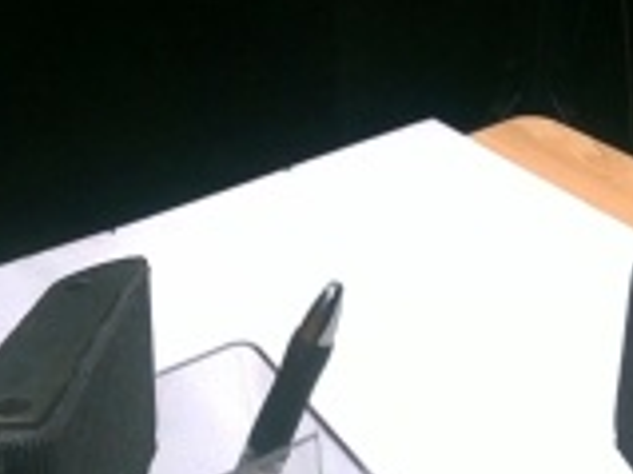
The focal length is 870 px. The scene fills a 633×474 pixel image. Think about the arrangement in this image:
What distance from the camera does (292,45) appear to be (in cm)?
126.3

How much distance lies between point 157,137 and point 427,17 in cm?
50.8

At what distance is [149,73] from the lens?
113.5 cm

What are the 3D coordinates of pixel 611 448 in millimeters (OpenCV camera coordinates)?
(122, 88, 358)

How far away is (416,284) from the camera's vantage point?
459 mm

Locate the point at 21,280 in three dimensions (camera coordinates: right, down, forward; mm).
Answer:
(-163, 25, 473)

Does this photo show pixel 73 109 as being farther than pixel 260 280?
Yes

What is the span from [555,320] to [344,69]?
3.156 feet

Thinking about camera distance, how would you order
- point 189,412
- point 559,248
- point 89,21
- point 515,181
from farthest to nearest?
point 89,21, point 515,181, point 559,248, point 189,412

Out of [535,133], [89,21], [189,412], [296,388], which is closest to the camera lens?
[296,388]

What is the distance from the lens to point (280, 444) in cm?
23.1

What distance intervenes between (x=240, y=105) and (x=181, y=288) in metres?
0.81

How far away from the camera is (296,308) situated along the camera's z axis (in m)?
0.45

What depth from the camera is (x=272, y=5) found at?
1.22m

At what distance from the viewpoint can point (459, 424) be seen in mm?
373

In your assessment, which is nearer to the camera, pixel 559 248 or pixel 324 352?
pixel 324 352

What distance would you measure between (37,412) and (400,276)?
405mm

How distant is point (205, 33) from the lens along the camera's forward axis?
1.17 m

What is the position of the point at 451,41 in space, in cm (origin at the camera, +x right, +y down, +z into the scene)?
(22.5, -32.5, 146.4)

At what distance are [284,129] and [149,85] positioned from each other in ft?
0.81

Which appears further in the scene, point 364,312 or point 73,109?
point 73,109

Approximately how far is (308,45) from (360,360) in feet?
3.06

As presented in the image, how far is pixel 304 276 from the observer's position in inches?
18.47
